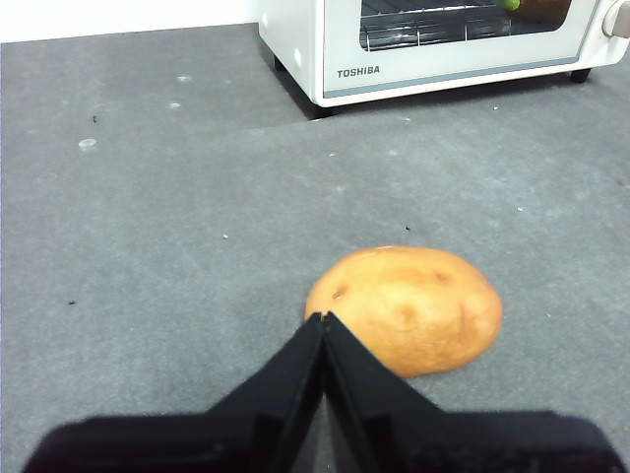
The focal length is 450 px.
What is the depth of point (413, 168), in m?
0.379
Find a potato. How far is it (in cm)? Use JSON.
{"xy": [406, 308], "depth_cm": 19.2}
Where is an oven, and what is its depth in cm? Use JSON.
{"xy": [433, 40], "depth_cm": 41.7}
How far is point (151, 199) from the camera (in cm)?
34.1
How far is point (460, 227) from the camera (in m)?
0.320
